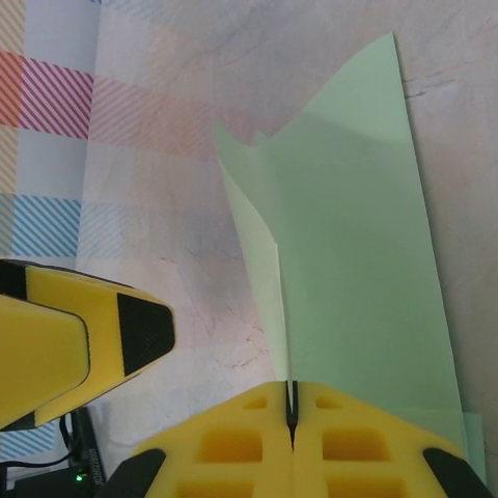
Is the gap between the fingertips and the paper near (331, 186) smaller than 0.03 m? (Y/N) N.
